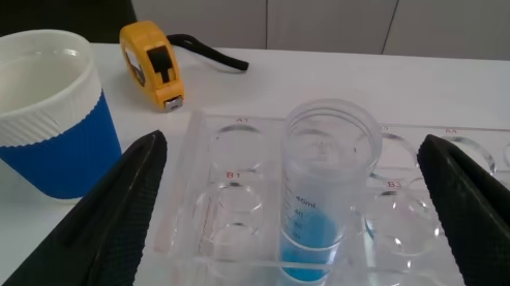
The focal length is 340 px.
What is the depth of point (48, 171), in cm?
19.2
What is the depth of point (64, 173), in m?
0.197
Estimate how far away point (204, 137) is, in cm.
16.8
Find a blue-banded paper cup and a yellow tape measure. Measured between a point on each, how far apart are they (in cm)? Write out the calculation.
Blue-banded paper cup: pixel (20, 93), depth: about 17.4 cm
Yellow tape measure: pixel (150, 60), depth: about 25.6 cm
Offset in the image plane: about 5.8 cm
Depth offset = 25.6 - 17.4 = 8.2 cm
Straight-line distance = sqrt(offset in the image plane^2 + depth offset^2) = sqrt(5.8^2 + 8.2^2) = 10.0 cm
